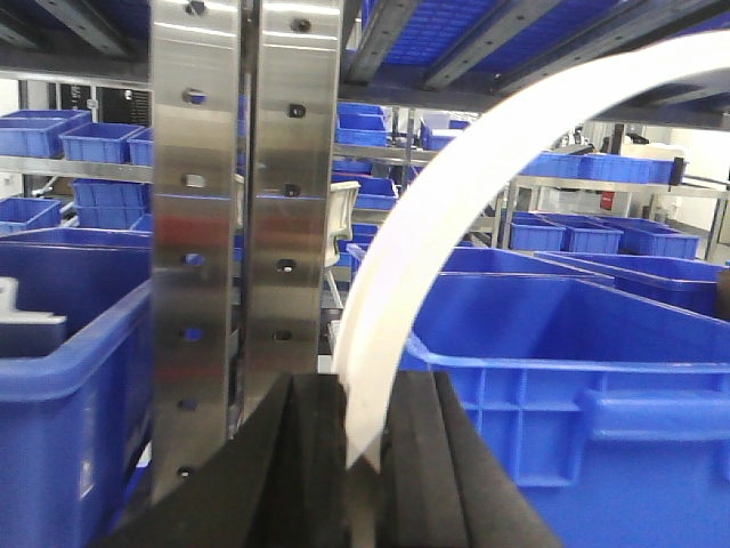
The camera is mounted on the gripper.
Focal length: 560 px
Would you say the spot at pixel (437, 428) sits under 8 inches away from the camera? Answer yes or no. yes
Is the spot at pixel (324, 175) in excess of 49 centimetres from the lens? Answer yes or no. no
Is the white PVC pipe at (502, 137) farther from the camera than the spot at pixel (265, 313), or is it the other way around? the spot at pixel (265, 313)
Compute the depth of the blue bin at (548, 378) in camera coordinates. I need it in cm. 34.2 centimetres
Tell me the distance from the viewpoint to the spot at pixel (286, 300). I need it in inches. 14.6 inches
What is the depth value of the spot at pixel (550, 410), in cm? 34.3 centimetres
